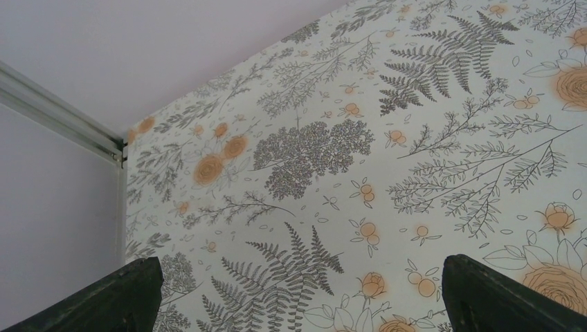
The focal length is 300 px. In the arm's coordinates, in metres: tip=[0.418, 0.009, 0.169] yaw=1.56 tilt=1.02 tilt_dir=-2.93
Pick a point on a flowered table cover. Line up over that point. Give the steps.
Flowered table cover: at (374, 153)
Where the gripper would land: (375, 313)
Gap right in the picture: about 0.019 m
Gap up in the picture: about 0.136 m
Picture right, in the arm's axes = (cos(yaw), sin(yaw)) = (cos(1.56), sin(1.56)) = (0.011, 1.000)
Picture up, in the arm's axes = (-sin(yaw), cos(yaw)) = (-1.000, 0.011)
Move = gap right * picture right + gap up * picture up = 0.019 * (0.011, 1.000) + 0.136 * (-1.000, 0.011) = (-0.136, 0.020) m
Goal = tip + move = (0.418, 0.009) + (-0.136, 0.020) = (0.282, 0.029) m
Distance to move = sqrt((-0.136)^2 + 0.020^2) = 0.137 m
Lined up to begin with (within 0.02 m)? 0.137 >= 0.02, so no
